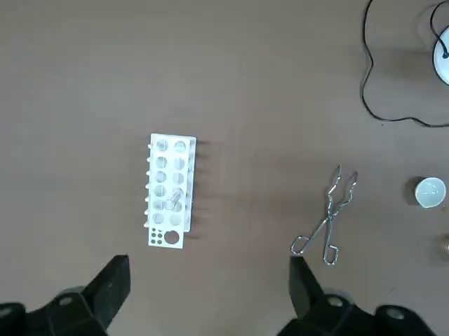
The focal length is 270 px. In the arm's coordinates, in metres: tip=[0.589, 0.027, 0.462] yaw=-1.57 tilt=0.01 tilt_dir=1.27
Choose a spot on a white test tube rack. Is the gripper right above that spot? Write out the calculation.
White test tube rack: pixel (170, 191)
Going straight down, the gripper lands at: (227, 169)
Error right in the picture ≈ -0.110 m
Error up in the picture ≈ -0.033 m
Picture right, in the arm's axes = (cos(yaw), sin(yaw)) = (cos(-1.57), sin(-1.57)) = (0.001, -1.000)
Picture up, in the arm's axes = (-sin(yaw), cos(yaw)) = (1.000, 0.001)
Move = error right × picture right + error up × picture up = -0.110 × (0.001, -1.000) + (-0.033) × (1.000, 0.001) = (-0.033, 0.110) m
Goal = tip + move = (0.589, 0.027) + (-0.033, 0.110) = (0.556, 0.137) m
Distance to move = √((-0.033)² + 0.110²) = 0.115 m
Lined up (within 0.02 m)? 0.115 ≥ 0.02, so no
